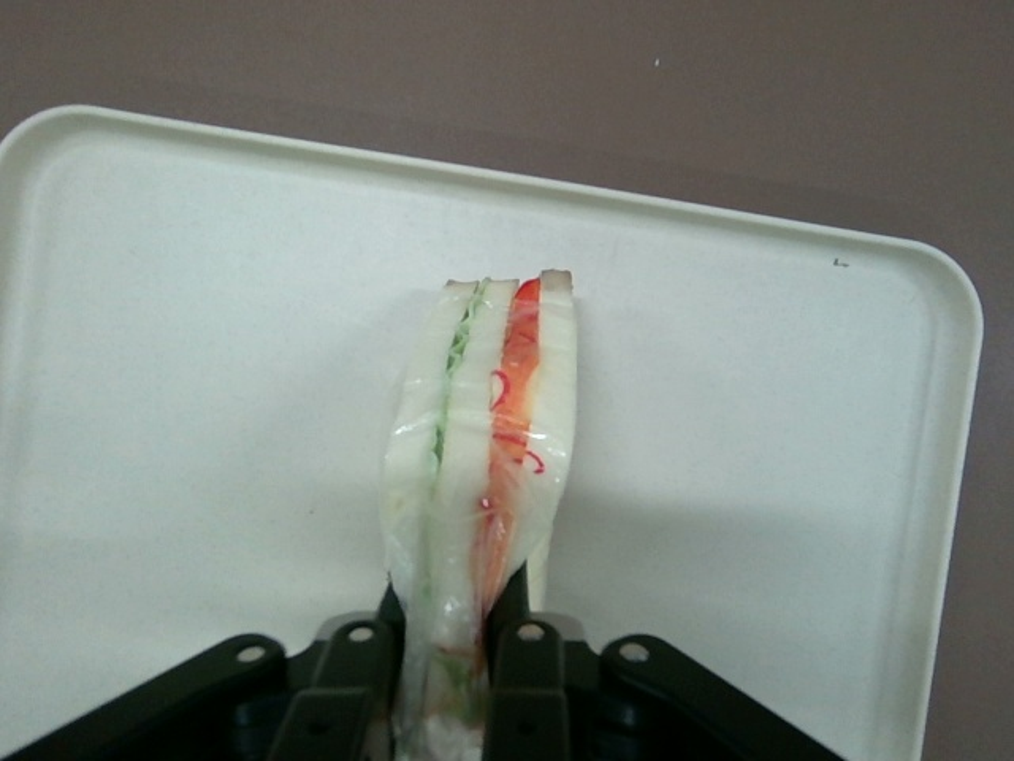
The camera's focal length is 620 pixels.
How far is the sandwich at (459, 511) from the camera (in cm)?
14.5
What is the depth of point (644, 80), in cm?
24.3
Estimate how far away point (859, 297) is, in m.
0.24
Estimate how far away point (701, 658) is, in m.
0.24
